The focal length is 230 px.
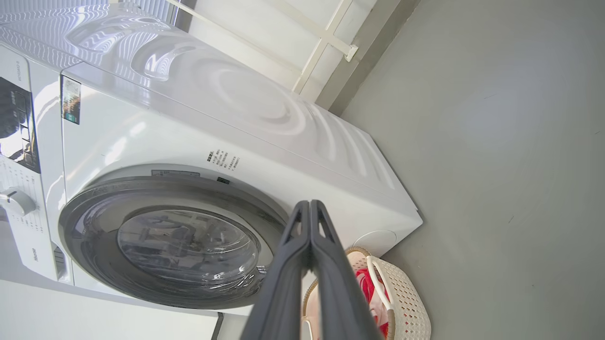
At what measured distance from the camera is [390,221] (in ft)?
1.755

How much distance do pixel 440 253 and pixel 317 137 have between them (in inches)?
15.58

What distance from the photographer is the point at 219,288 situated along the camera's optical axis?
638 millimetres

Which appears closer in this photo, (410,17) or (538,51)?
(538,51)

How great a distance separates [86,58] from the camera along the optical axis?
13.44 inches

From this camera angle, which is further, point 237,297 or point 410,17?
point 410,17

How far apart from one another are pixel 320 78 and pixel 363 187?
1027 millimetres

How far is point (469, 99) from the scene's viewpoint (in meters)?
0.574

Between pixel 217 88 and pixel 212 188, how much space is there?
0.248 metres

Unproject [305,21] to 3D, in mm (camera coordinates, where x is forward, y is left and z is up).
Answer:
(1087, -14, 802)

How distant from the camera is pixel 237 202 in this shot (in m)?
0.405

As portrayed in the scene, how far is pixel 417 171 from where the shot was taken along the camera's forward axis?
0.657 metres

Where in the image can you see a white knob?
[16, 201]

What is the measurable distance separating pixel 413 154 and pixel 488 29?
370mm

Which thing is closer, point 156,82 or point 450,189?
point 156,82

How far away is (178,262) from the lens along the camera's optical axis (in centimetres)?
59.0

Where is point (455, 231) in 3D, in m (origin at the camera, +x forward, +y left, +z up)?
(0.504, -0.337, -0.092)

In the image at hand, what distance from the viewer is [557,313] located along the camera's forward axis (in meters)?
0.317
